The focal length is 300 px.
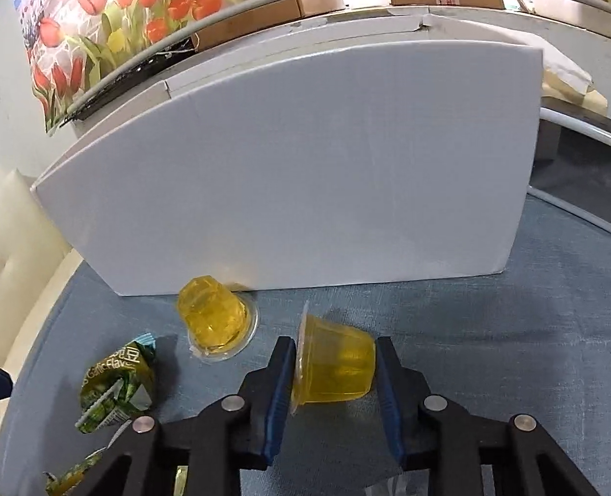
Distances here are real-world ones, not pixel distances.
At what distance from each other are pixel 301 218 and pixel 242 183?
0.099ft

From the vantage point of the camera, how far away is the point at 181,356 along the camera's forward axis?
6.38 inches

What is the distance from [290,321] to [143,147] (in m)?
0.115

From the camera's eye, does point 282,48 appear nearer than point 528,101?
No

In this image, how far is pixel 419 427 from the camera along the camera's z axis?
7.0 centimetres

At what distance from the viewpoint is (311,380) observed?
105mm

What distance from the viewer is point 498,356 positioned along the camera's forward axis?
4.40 inches

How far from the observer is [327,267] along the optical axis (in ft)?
0.511

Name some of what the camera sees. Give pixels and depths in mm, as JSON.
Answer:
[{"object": "yellow plastic jelly cup", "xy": [334, 374], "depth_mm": 105}, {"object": "blue table", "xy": [558, 372], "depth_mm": 94}, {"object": "white cardboard box", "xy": [312, 166], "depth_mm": 113}]

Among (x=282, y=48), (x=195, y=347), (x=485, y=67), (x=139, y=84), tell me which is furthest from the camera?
(x=139, y=84)

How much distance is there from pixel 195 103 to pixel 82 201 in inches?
4.09

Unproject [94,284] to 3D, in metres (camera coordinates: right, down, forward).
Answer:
(-0.212, 0.032, 0.246)

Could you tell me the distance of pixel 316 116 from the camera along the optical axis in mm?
98

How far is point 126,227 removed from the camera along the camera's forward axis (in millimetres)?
153

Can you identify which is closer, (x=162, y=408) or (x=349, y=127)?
(x=349, y=127)

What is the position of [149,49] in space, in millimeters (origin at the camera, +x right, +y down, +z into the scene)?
(-276, -345, 386)

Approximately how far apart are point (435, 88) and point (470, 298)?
106 millimetres

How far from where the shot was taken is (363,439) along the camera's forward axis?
0.107 meters
